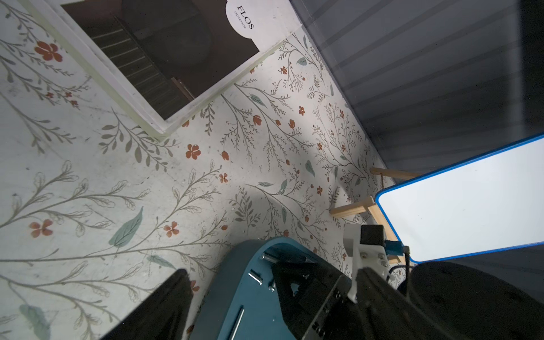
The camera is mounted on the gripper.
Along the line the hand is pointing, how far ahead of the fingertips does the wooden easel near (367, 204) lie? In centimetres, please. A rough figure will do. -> 19
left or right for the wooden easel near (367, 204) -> right
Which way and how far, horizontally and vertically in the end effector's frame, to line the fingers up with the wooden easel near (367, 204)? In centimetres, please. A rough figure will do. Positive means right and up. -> 16, -10
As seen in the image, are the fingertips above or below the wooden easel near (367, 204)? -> below
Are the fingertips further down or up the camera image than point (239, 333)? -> up
